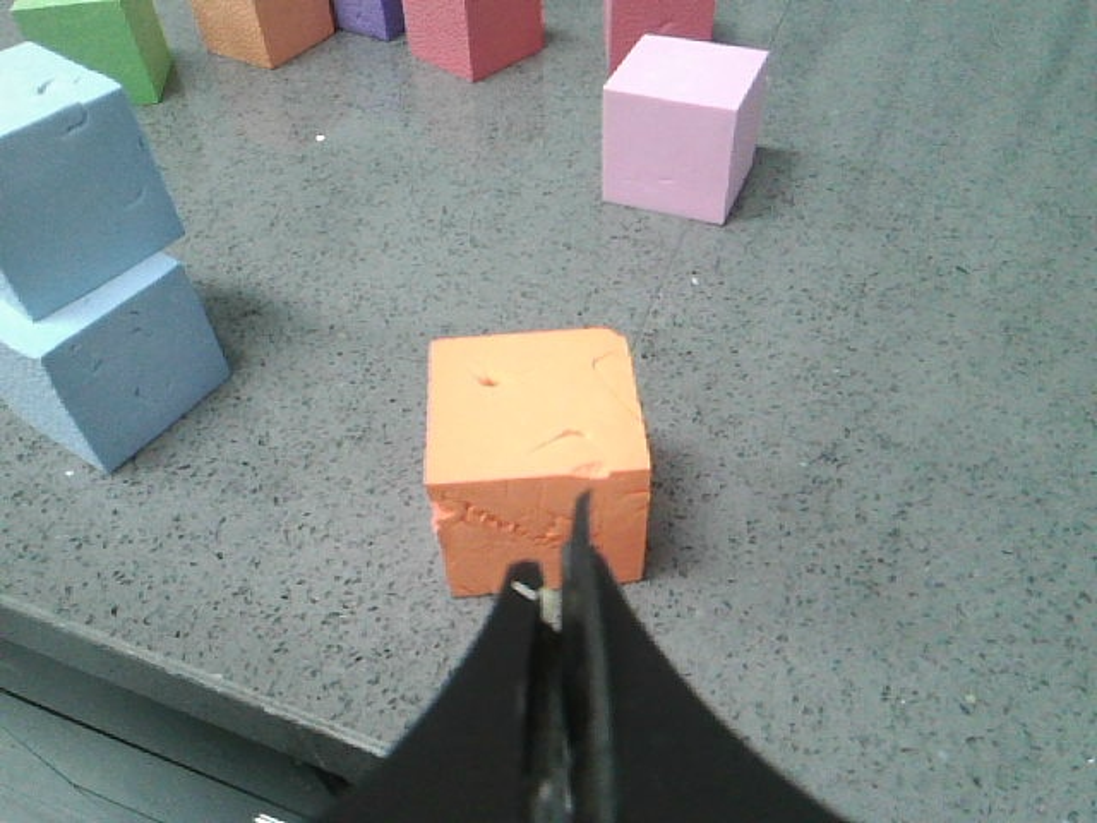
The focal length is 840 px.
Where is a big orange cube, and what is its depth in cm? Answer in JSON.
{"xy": [535, 420], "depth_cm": 24.4}
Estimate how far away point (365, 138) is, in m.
0.477
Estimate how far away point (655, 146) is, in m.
0.392
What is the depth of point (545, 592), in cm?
10.3
